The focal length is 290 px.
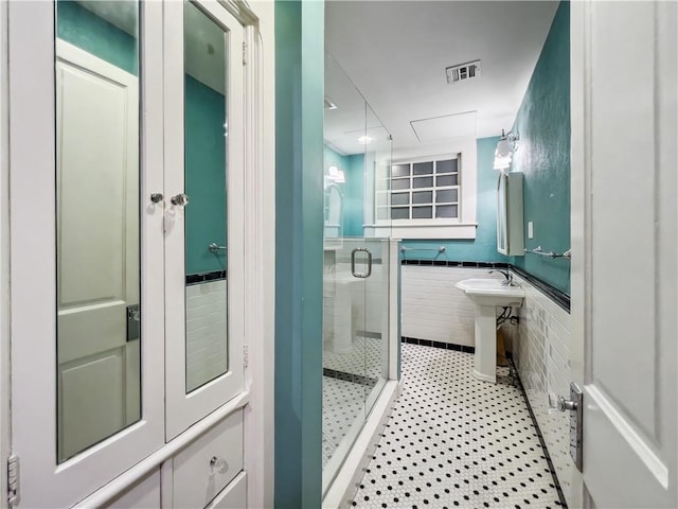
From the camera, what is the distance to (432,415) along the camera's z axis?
6.93 ft

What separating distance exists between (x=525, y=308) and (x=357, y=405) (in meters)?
1.56

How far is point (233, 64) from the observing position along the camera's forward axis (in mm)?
865

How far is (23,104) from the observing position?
0.45 meters

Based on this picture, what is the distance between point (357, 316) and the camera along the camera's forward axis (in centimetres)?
211

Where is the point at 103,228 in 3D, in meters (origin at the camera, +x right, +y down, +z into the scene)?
(-0.52, -0.06, 0.63)

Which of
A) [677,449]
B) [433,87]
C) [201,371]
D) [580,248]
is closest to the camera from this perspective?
[677,449]

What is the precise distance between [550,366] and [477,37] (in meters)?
1.91

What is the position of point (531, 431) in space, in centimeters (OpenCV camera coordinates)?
(127, 117, 191)

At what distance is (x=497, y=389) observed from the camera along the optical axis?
246 centimetres

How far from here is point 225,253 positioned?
0.86 m

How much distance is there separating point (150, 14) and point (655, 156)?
0.97 meters

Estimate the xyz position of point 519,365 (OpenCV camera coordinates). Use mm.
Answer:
(1627, 997, 2604)

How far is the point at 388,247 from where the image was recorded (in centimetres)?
254

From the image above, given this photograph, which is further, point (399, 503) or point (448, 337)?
point (448, 337)

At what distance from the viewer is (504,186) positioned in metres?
2.42

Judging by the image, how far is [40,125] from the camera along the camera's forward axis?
0.47 metres

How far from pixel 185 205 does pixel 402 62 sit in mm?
1825

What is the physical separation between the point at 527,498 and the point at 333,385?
3.54 feet

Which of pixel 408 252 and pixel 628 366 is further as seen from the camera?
pixel 408 252

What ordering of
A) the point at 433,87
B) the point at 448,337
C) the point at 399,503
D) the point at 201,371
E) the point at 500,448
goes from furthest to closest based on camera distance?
1. the point at 448,337
2. the point at 433,87
3. the point at 500,448
4. the point at 399,503
5. the point at 201,371

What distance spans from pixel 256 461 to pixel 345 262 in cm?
128

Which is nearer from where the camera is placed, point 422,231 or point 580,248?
point 580,248
